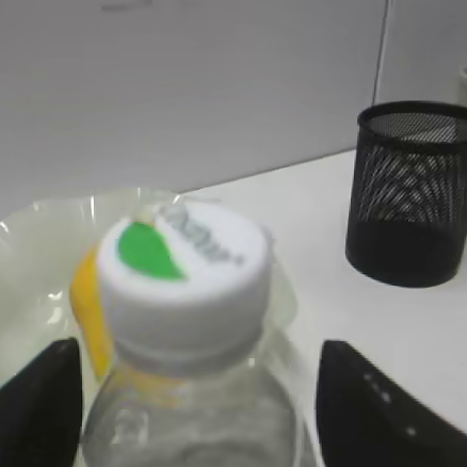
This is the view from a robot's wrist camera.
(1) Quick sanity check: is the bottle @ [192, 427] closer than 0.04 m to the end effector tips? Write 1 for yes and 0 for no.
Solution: 1
